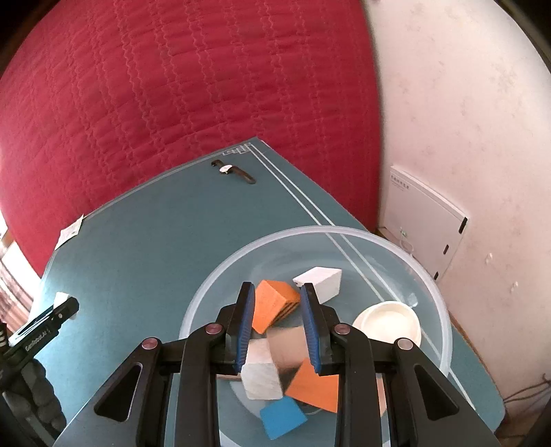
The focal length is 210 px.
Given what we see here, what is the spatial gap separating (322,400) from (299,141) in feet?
2.239

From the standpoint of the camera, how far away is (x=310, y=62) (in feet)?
1.620

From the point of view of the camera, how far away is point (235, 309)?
0.090 meters

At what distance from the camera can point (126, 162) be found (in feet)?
1.648

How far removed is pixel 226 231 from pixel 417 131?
0.721 metres

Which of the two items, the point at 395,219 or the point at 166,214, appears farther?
the point at 395,219

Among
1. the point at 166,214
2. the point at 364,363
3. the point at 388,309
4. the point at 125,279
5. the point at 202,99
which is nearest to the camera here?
the point at 364,363

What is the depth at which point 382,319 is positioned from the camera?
0.487 feet

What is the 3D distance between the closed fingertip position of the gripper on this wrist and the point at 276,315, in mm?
51

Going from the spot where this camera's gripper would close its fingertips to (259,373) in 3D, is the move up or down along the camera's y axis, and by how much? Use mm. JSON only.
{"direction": "down", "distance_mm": 72}

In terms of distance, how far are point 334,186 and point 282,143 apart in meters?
0.289

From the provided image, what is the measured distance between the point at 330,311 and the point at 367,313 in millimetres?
82

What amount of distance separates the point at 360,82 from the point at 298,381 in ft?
2.734

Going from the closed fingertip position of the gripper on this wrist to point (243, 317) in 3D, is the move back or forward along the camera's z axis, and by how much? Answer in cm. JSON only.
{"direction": "back", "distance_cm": 4.4}

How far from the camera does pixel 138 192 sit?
503 mm

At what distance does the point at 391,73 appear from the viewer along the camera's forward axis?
1.715 ft

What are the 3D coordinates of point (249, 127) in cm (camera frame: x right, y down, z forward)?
(-7.9, -31.4, 57.8)

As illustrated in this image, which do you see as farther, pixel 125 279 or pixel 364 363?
pixel 125 279

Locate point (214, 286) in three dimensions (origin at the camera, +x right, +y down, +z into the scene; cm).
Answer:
(-5.9, 5.3, 19.4)

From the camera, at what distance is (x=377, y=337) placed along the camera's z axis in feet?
0.457

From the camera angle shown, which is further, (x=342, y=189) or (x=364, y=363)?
(x=342, y=189)

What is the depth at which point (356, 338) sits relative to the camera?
6.8 cm

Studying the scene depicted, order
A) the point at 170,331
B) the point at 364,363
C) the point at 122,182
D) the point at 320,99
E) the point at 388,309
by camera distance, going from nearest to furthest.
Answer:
the point at 364,363 → the point at 388,309 → the point at 170,331 → the point at 122,182 → the point at 320,99

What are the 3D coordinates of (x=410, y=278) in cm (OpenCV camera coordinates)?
(12.6, 4.3, 16.6)

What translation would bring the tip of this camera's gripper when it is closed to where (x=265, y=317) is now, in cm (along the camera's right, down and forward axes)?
(-1.0, 3.7, 4.1)

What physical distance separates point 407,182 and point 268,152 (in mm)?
583

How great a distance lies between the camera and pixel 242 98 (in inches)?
20.43
